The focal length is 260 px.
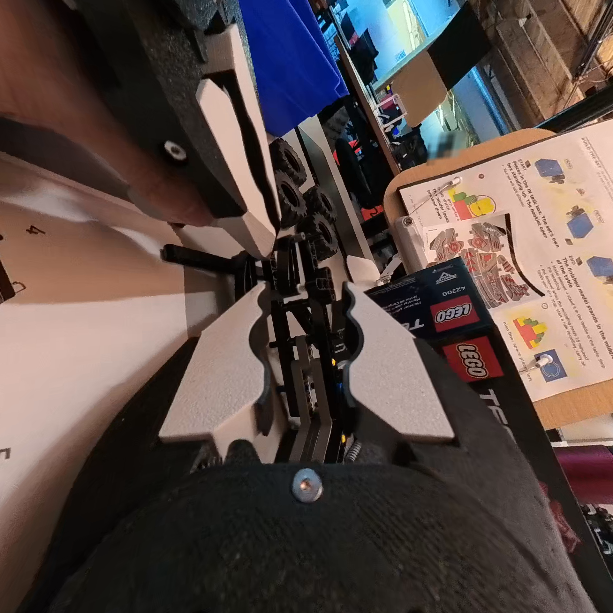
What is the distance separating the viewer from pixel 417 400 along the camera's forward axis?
0.070 meters

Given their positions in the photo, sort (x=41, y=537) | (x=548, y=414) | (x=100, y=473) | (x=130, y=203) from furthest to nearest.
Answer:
(x=548, y=414) > (x=130, y=203) > (x=41, y=537) > (x=100, y=473)

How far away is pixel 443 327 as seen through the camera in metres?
0.200

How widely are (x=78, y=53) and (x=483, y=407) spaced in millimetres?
136

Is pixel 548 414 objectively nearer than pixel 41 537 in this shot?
No

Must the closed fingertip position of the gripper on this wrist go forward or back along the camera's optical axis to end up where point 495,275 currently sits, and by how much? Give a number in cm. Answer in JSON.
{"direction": "forward", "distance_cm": 14.8}

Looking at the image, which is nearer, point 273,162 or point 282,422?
point 282,422

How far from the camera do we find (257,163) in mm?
128

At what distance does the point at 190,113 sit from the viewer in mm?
68

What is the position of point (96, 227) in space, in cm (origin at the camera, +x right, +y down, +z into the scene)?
(-10.3, -3.8, 12.6)

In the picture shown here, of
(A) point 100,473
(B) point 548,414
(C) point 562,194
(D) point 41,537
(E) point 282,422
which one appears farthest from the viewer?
(C) point 562,194

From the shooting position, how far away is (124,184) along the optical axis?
0.480 feet

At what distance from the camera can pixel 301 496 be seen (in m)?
0.053

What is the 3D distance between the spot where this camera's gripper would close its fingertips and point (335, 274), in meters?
0.204

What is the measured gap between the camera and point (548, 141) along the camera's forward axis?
1.046 feet

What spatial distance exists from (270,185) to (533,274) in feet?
1.070

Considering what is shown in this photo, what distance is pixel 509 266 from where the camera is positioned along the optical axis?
30.2 cm

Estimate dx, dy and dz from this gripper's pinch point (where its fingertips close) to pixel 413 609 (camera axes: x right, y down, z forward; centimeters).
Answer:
(1.5, 5.8, -11.6)

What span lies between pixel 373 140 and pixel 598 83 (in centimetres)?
476.1

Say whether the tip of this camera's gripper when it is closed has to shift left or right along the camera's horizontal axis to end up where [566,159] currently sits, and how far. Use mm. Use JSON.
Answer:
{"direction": "right", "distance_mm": 317}

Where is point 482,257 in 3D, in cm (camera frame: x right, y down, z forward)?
(20.9, -5.8, 30.5)

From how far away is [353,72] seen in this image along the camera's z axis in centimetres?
157.0

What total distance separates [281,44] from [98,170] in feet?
0.638

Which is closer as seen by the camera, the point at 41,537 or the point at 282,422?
the point at 41,537

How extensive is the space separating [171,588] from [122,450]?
0.031m

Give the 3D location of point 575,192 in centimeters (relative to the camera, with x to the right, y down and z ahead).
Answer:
(32.0, -13.6, 30.6)

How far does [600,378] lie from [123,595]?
0.419 meters
